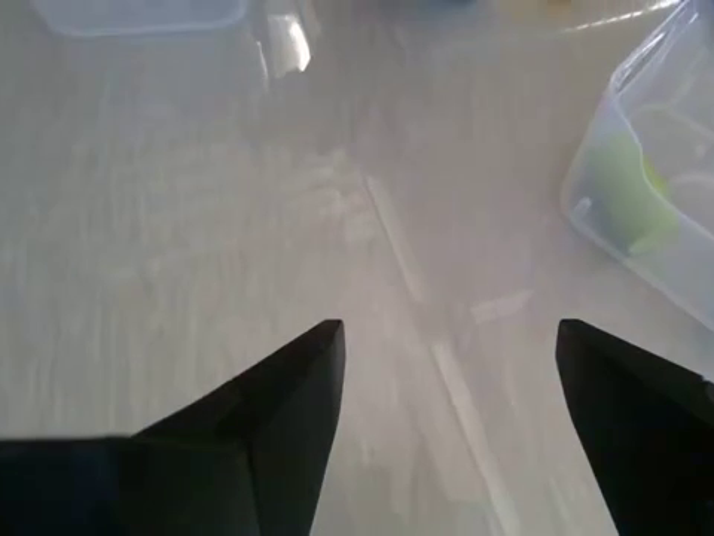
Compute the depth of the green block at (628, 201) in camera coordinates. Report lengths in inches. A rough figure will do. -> Approximately 9 inches
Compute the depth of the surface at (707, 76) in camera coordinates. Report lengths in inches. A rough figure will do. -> Approximately 12 inches
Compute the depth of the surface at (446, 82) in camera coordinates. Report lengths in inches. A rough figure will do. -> Approximately 12 inches
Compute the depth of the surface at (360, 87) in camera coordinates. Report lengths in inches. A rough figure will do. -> Approximately 12 inches
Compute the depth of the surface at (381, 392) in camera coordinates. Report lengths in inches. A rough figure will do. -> Approximately 9 inches
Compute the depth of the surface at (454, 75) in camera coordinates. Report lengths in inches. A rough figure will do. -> Approximately 12 inches
